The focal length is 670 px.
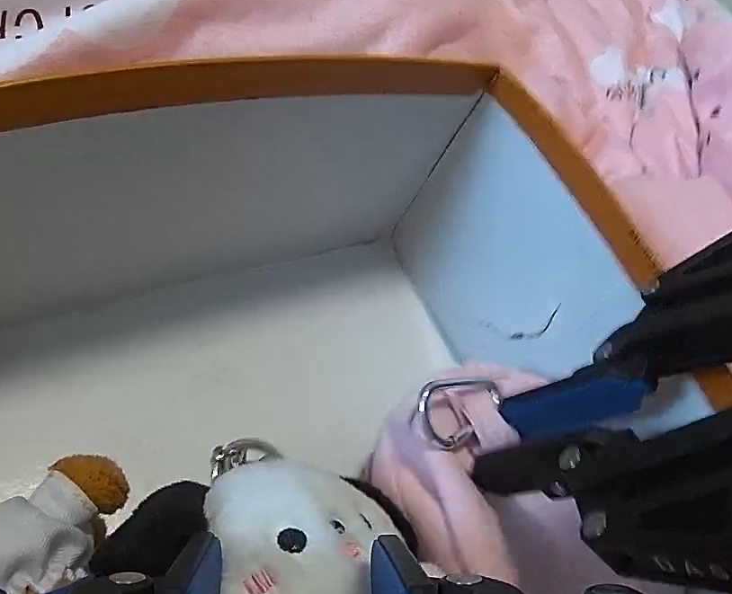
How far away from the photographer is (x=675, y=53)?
25.70 inches

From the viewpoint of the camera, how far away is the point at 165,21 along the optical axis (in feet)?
1.00

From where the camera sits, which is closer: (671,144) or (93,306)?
(93,306)

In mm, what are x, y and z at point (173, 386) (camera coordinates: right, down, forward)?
(-70, 32, 236)

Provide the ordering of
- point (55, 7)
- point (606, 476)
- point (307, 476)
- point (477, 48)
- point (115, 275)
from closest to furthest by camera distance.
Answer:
point (606, 476)
point (307, 476)
point (115, 275)
point (55, 7)
point (477, 48)

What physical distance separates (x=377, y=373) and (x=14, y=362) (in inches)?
5.63

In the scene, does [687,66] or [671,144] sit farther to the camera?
[687,66]

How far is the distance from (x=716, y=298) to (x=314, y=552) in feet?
0.43

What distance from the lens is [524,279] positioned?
0.866 ft

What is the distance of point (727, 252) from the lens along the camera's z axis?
180 millimetres

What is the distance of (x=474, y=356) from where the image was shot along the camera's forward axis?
0.960 ft

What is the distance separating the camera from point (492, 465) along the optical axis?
0.20m

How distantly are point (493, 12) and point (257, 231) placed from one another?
0.35 metres

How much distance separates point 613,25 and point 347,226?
21.19 inches

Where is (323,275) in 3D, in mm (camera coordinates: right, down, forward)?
(-19, -10, 295)

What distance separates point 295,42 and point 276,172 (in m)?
0.14

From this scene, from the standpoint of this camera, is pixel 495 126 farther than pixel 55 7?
No

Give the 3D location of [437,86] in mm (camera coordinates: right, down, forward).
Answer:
(27, -79, 243)

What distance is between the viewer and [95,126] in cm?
17.5

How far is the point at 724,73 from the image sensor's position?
0.51m

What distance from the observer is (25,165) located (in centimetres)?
17.1

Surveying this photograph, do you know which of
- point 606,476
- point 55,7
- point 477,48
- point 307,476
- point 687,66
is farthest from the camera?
point 687,66

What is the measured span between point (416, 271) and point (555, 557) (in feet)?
0.51
